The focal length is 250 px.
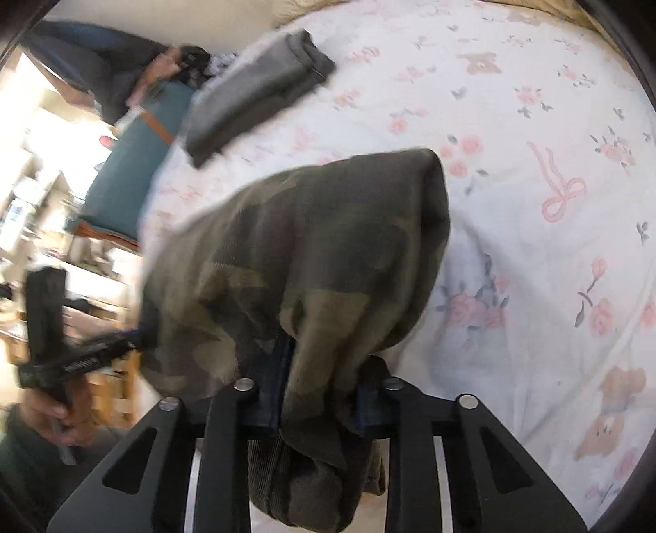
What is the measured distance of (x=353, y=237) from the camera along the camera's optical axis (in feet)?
0.287

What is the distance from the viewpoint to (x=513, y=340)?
4.30 inches

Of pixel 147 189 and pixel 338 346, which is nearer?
pixel 338 346

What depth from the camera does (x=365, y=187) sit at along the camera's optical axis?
9.1cm

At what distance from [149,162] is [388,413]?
79.9 centimetres

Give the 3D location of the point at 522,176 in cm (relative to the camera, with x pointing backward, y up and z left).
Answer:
(-12.6, 6.8, -14.4)

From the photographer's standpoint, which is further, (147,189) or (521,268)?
(147,189)

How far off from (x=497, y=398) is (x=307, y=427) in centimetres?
10.7

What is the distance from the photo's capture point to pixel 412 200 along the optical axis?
8.5 centimetres

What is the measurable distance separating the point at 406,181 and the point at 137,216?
627 millimetres

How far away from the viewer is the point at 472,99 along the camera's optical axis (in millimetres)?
163

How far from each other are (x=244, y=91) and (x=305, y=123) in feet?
0.511

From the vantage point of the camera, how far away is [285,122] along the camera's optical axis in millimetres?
322

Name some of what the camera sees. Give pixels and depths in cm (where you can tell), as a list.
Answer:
- teal cushion [135,163]: 51.1 cm
- pants [311,254]

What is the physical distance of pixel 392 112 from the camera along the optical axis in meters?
0.214

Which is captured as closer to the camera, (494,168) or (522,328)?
(522,328)

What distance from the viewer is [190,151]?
37.3 cm

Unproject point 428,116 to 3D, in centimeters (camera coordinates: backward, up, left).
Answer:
(-18.8, 14.6, -10.2)
